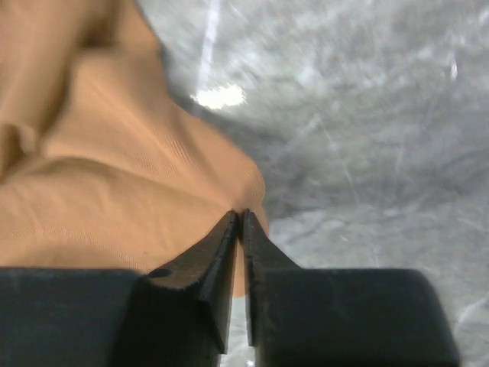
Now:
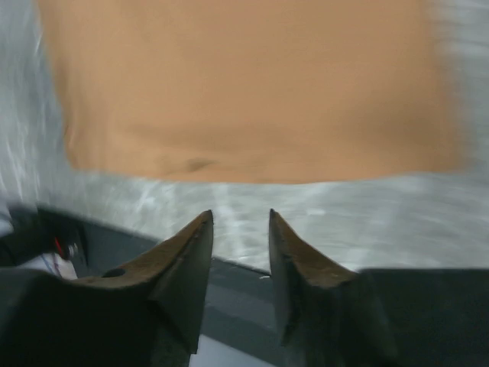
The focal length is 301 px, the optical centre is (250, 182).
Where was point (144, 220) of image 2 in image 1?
out of view
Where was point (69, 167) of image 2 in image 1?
out of view
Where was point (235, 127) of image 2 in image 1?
hidden
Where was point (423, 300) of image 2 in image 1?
on the gripper
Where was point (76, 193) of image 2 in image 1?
out of view
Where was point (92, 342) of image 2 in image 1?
on the gripper
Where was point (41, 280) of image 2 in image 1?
on the gripper
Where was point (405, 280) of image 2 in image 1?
on the gripper
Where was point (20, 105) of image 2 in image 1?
out of view
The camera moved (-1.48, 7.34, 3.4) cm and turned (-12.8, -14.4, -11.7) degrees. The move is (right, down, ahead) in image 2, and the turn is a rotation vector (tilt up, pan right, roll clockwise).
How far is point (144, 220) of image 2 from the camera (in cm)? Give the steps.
Same point in image 1: out of view, so can't triangulate
Depth ≈ 35.2 cm
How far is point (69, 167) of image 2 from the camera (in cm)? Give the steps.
Same point in image 1: out of view, so can't triangulate
Depth ≈ 38.8 cm
